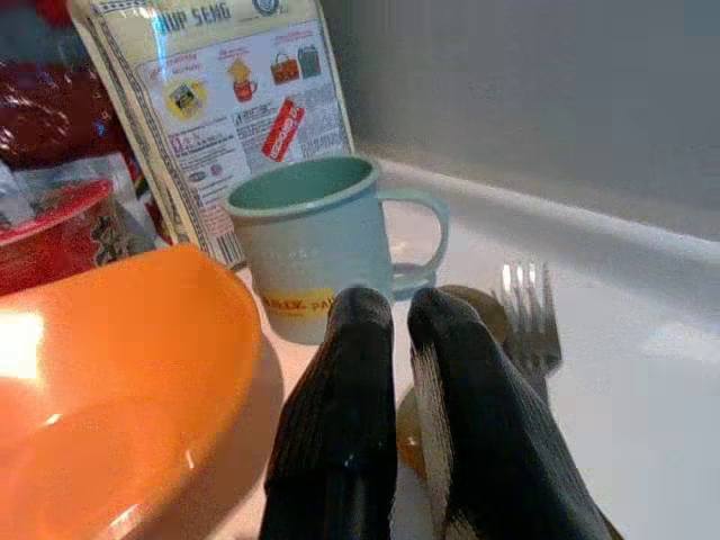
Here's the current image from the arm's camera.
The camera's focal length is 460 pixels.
depth order the point at column 236, row 230 vs the point at column 429, row 272 - farther ... The point at column 429, row 272
depth order the point at column 416, row 52 vs the fork at column 529, row 321 - farther ... The point at column 416, row 52
depth order the point at column 164, row 185 vs the point at column 116, row 44 - farther ... The point at column 164, row 185
the point at column 583, row 312 camera range ... 22 centimetres
camera depth of the point at column 241, row 192 ... 25 centimetres
